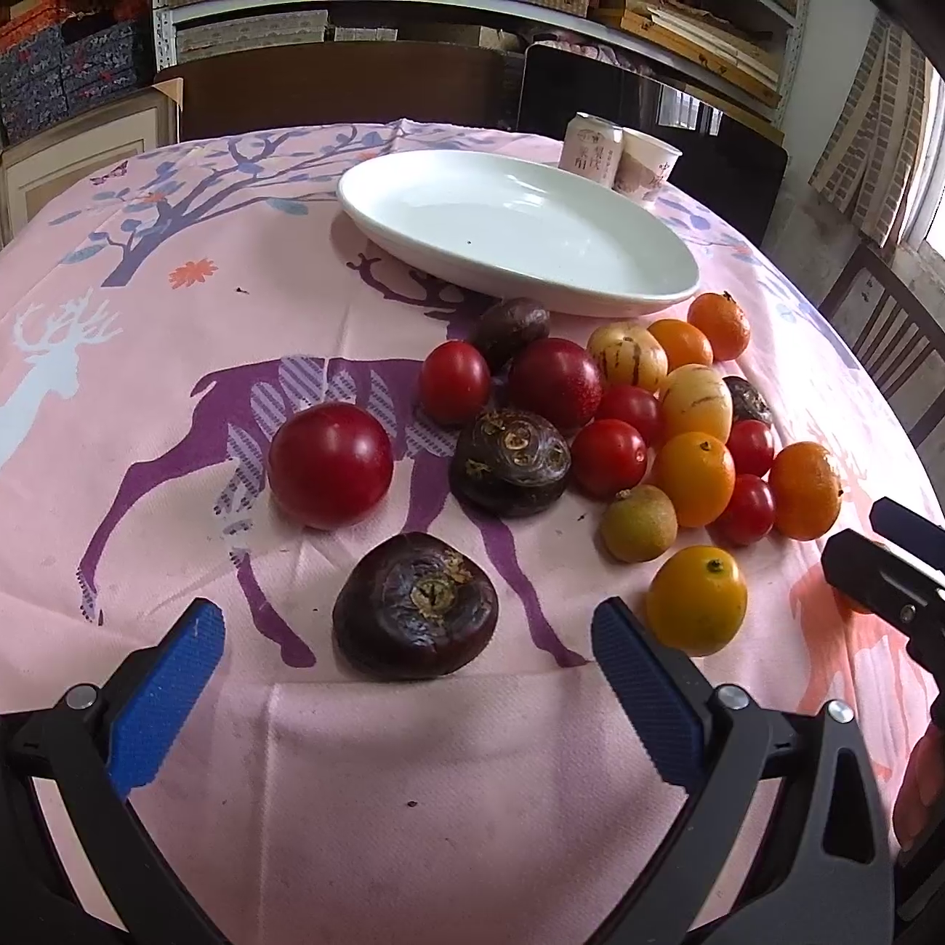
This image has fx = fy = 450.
Query: Which way, left or right, should you tell someone standing in front of the camera and facing it to turn so the paper cup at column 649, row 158 is straight ahead?
A: left B: right
Result: A: left
Query: In the camera image, which one lacks the other on its right side: the dark brown fruit at column 414, row 611 or the paper cup?
A: the dark brown fruit B: the paper cup
Result: B: the paper cup
Query: If the lens is focused on the paper cup, should I tell the photographer to turn the focus nearer or farther to sharpen the dark brown fruit at column 414, row 611?
A: farther B: nearer
Result: B: nearer
